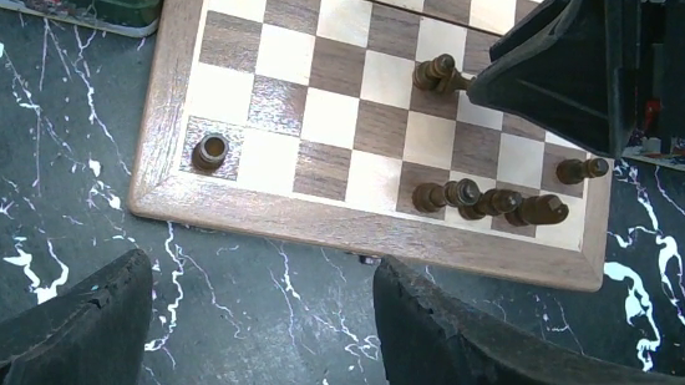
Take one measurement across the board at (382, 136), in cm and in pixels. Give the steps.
True size ≈ 14.4 cm
Edge pixels: (362, 253), (405, 11)
Size in the image = √((405 − 362)² + (253 − 11)²) = 246 px
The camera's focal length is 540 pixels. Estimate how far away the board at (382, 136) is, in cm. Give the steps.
Depth = focal length × true size / size in the image = 540 × 14.4 / 246 = 31.6 cm
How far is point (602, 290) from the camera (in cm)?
35.8
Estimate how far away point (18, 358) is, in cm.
7.6
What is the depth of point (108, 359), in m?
0.11
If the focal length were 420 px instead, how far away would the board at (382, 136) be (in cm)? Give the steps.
Depth = focal length × true size / size in the image = 420 × 14.4 / 246 = 24.6 cm
